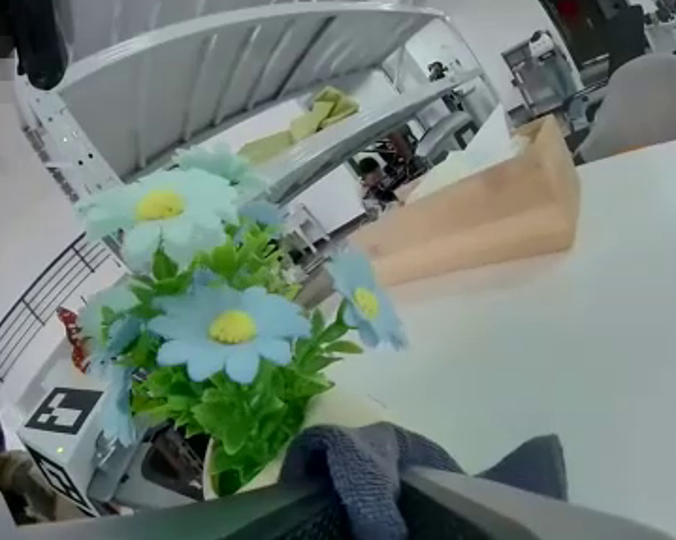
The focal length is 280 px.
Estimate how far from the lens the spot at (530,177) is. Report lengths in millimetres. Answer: 173 mm
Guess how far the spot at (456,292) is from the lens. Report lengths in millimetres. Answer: 246 mm
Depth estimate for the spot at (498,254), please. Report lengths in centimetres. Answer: 22.9 cm
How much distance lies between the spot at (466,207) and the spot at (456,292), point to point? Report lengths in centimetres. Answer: 7.6 cm
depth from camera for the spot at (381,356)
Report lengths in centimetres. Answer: 24.7 cm
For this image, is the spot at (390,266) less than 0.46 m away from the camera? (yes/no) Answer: yes
